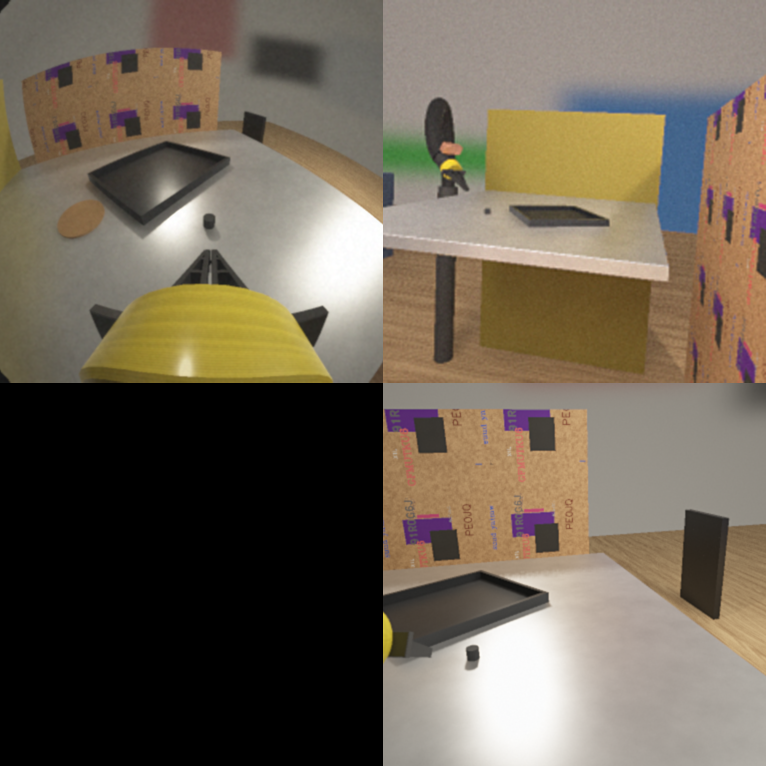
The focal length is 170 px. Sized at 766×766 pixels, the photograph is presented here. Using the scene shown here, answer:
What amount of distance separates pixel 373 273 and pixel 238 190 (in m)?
0.296

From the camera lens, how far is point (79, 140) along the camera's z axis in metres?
0.716

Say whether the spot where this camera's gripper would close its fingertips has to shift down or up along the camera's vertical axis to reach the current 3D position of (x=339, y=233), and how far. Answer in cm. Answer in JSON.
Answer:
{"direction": "down", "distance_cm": 2.1}

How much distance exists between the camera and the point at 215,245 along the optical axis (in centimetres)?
22.1

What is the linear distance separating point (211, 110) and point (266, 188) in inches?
27.04

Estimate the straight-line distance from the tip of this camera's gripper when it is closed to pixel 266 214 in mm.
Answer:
171

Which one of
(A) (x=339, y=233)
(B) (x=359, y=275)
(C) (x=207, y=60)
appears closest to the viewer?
(B) (x=359, y=275)

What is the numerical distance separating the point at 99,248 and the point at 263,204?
0.912 ft

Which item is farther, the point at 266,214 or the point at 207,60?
the point at 207,60

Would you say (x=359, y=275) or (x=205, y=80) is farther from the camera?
(x=205, y=80)

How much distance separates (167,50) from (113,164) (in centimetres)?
62.8

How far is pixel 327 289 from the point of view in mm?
141

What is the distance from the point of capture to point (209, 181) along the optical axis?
36.0cm

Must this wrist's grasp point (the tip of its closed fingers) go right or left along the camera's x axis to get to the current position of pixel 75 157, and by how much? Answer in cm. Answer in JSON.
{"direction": "left", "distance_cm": 43.6}

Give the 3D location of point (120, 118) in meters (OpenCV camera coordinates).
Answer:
(-0.347, -0.349, 0.740)

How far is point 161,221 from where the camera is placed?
26.4 centimetres

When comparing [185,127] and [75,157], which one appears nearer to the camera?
[75,157]

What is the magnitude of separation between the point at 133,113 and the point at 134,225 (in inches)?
26.81

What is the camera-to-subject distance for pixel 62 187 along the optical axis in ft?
1.175

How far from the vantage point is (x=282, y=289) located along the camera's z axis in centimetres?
15.6

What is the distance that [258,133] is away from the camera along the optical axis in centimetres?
214.3

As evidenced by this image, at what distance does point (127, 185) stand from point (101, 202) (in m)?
0.068

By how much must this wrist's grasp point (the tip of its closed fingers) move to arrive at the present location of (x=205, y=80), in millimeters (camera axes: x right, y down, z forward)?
(43, -623, 619)

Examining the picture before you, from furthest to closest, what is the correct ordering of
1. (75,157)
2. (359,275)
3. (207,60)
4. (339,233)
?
(207,60) → (75,157) → (339,233) → (359,275)

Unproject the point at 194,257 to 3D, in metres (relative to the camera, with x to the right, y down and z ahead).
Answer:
(0.002, 0.083, 0.206)

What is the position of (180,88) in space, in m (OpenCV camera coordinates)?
(-0.069, -0.506, 0.747)

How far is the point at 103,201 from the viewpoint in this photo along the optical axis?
30.6 centimetres
